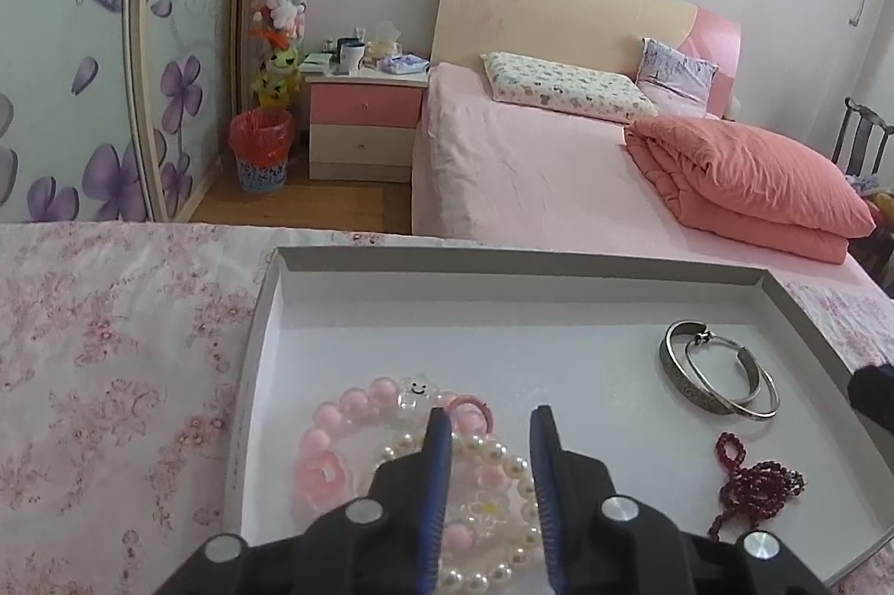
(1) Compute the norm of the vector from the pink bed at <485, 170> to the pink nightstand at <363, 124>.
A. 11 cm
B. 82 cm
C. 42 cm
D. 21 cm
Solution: B
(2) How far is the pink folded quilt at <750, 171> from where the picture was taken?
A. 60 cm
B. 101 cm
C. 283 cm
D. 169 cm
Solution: B
